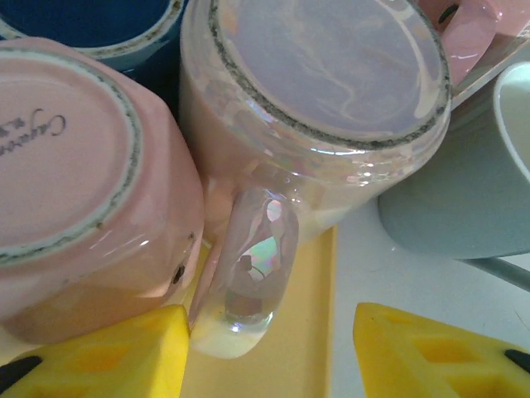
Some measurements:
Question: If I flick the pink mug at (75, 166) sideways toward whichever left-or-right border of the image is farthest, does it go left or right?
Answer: Right

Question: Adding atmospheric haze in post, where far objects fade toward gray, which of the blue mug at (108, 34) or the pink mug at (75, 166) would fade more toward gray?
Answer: The blue mug

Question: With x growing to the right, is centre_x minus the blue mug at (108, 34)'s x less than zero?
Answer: No

